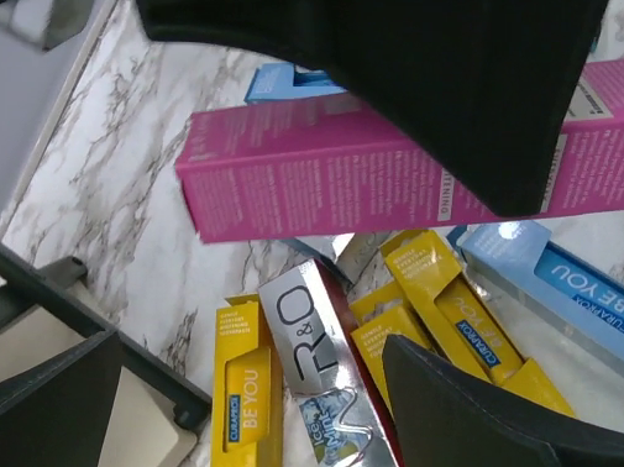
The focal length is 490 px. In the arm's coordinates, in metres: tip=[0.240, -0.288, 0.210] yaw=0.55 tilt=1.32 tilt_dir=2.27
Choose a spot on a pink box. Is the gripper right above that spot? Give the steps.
Pink box: pixel (309, 167)
Spot straight below the gripper: (408, 419)
Offset right in the picture ≈ 0.027 m, after correcting for the viewing angle (in raw pixels, the point is left of the landing spot)
Offset up in the picture ≈ 0.050 m
Picture right, in the arm's axes = (cos(yaw), sin(yaw)) = (cos(0.55), sin(0.55)) = (0.853, 0.523)
Picture up, in the arm's axes = (-sin(yaw), cos(yaw)) = (-0.523, 0.853)
Move = offset right × picture right + offset up × picture up = 0.027 × (0.853, 0.523) + 0.050 × (-0.523, 0.853) = (-0.003, 0.057) m
Target = tip + move = (0.240, -0.288) + (-0.003, 0.057) = (0.237, -0.231) m
Distance to move = √((-0.003)² + 0.057²) = 0.057 m
Lined up (within 0.02 m)? 0.057 ≥ 0.02, so no
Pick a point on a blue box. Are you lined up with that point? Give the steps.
Blue box: pixel (583, 303)
Spot straight below the gripper: (408, 419)
Offset right in the picture ≈ 0.105 m
Offset up in the picture ≈ 0.051 m
Picture right, in the arm's axes = (cos(yaw), sin(yaw)) = (cos(0.55), sin(0.55)) = (0.853, 0.523)
Picture up, in the arm's axes = (-sin(yaw), cos(yaw)) = (-0.523, 0.853)
Move = offset right × picture right + offset up × picture up = 0.105 × (0.853, 0.523) + 0.051 × (-0.523, 0.853) = (0.063, 0.098) m
Target = tip + move = (0.240, -0.288) + (0.063, 0.098) = (0.303, -0.190) m
Distance to move = √(0.063² + 0.098²) = 0.117 m
Lined up (within 0.02 m)? 0.117 ≥ 0.02, so no
